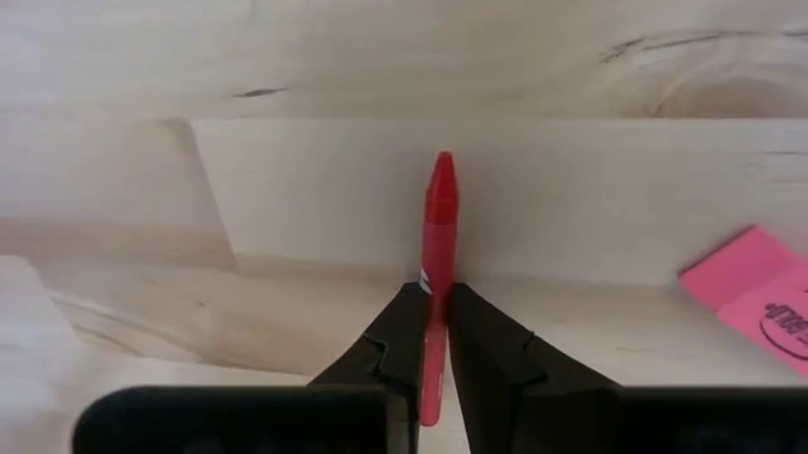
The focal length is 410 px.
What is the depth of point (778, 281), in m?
0.087
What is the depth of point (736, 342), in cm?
10.1
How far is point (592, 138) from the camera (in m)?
0.082
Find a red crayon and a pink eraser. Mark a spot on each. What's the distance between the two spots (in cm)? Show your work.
Red crayon: at (438, 240), depth ~ 9.6 cm
Pink eraser: at (753, 257), depth ~ 8.7 cm
Difference in the image plane ~ 6.7 cm
Depth difference = 9.6 - 8.7 = 0.9 cm
Straight-line distance = sqrt(difference in the image plane**2 + depth difference**2) = sqrt(6.7**2 + 0.9**2) = 6.8 cm
